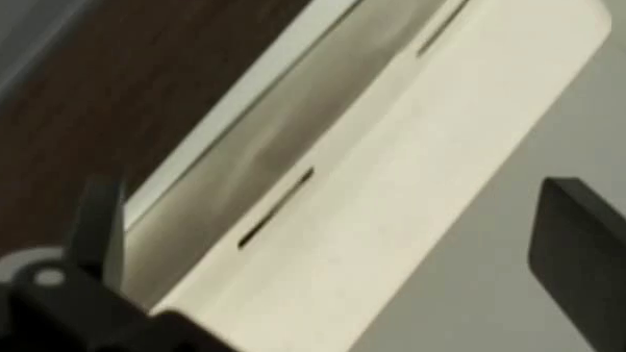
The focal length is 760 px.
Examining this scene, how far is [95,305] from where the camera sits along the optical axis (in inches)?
4.16

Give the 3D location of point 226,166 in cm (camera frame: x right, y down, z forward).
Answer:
(-2.9, -0.3, 25.5)

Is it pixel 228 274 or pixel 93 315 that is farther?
pixel 228 274

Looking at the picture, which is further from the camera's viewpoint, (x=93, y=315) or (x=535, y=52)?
(x=535, y=52)

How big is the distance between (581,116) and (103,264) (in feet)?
1.608

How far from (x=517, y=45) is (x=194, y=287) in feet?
0.450

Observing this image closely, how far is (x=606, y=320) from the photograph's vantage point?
0.475 ft

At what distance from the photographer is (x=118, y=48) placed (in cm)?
24.0

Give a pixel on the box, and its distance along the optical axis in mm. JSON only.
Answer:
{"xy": [419, 133], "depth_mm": 255}

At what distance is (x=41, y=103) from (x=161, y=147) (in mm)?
44

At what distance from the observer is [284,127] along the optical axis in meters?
0.259

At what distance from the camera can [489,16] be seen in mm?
262

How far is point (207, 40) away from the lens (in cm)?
24.0

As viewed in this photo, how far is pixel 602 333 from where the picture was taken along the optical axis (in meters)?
0.146

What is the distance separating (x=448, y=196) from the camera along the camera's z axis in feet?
0.876

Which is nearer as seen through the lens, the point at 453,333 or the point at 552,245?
the point at 552,245

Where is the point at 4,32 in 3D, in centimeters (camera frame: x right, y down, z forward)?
(-25.8, -12.0, 60.4)

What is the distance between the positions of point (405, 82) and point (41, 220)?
12.3 cm
